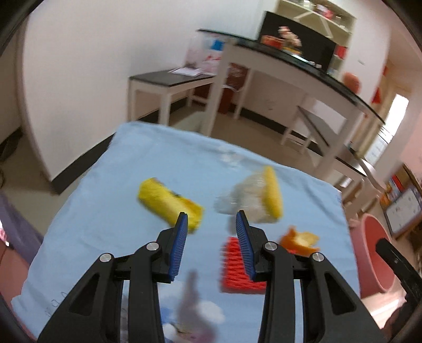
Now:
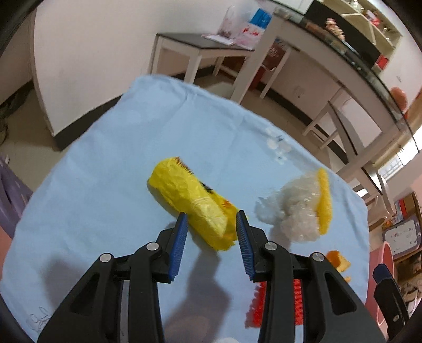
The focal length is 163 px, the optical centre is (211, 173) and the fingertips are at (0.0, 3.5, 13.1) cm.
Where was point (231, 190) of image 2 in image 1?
[194, 194]
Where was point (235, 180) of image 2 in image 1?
[196, 187]
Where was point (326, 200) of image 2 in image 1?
[271, 188]
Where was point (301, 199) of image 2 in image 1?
[246, 192]
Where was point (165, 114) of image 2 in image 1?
[143, 150]
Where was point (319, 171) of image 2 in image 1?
[267, 169]
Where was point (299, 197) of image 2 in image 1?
[245, 190]
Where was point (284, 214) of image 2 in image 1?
[236, 205]
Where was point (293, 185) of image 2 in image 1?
[240, 183]
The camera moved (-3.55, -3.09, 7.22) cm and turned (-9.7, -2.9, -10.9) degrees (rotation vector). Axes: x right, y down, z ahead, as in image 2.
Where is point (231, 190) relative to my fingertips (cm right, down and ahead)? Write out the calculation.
Same point in image 1: (194, 194)
Lens distortion: small
Corrected for the turn = (194, 194) rotated by (9.7, 2.9, 10.9) degrees = (201, 164)
Parallax in x = 201 − 231 = -30 px
Pixels from centre = 201 − 211 = -10 px
Depth = (focal length × move right − pixels from centre × move ahead) ÷ parallax = (163 × (-3.55) − (-10) × 7.22) ÷ (-30) = (-578.65 − (-72.2)) ÷ (-30) = -506.45 ÷ (-30) = 16.9 cm
Right of the camera = (x − centre x) × depth ÷ focal length = (231 − 211) × 16.9 ÷ 163 = 2.1 cm
Down from the camera = (y − centre y) × depth ÷ focal length = (190 − 173) × 16.9 ÷ 163 = 1.8 cm
Offset = (right, down, depth) − fingertips = (2.1, 1.8, 16.9) − (0.0, 3.5, 13.1) = (2.1, -1.7, 3.8) cm
If I closed now, would that point be between the fingertips? no
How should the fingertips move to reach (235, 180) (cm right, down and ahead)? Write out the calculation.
Same point in image 1: (196, 187)
Lens distortion: small
Corrected for the turn = (196, 187) rotated by (9.7, 2.9, 10.9) degrees = (204, 157)
Parallax in x = 204 − 235 = -31 px
Pixels from centre = 204 − 211 = -7 px
Depth = (focal length × move right − pixels from centre × move ahead) ÷ parallax = (163 × (-3.55) − (-7) × 7.22) ÷ (-31) = (-578.65 − (-50.54)) ÷ (-31) = -528.11 ÷ (-31) = 17.0 cm
Right of the camera = (x − centre x) × depth ÷ focal length = (235 − 211) × 17.0 ÷ 163 = 2.5 cm
Down from the camera = (y − centre y) × depth ÷ focal length = (180 − 173) × 17.0 ÷ 163 = 0.7 cm
Offset = (right, down, depth) − fingertips = (2.5, 0.7, 17.0) − (0.0, 3.5, 13.1) = (2.5, -2.8, 3.9) cm
If I closed now, would that point be between the fingertips? no
